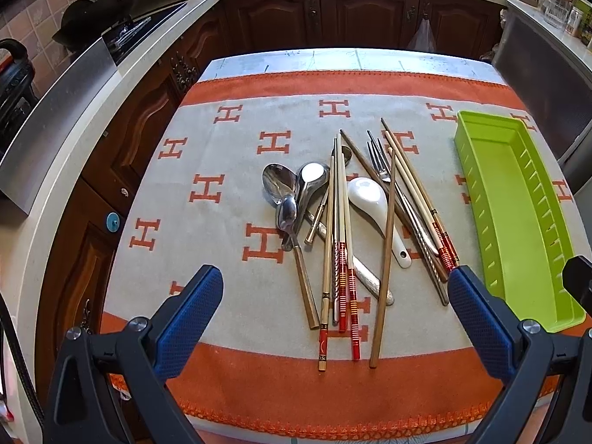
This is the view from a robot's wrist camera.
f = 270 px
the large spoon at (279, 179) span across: 38 millimeters
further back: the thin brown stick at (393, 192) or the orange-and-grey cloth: the thin brown stick
